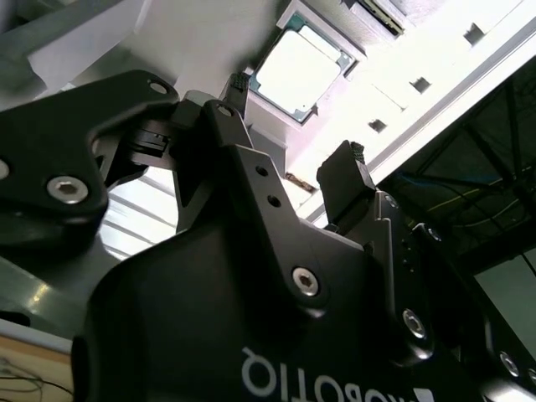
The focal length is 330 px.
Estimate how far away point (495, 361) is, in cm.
8.5
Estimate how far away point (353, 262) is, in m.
0.09
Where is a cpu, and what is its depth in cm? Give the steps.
Location: (300, 71)
Endpoints: (271, 103), (323, 38)
Size in the image = sqrt((323 - 271)**2 + (103 - 38)**2) = 83 px
Physical size ~ 5.1 cm
Depth = focal length * physical size / size in the image = 330 * 5.1 / 83 = 20.3 cm
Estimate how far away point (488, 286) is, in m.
1.13
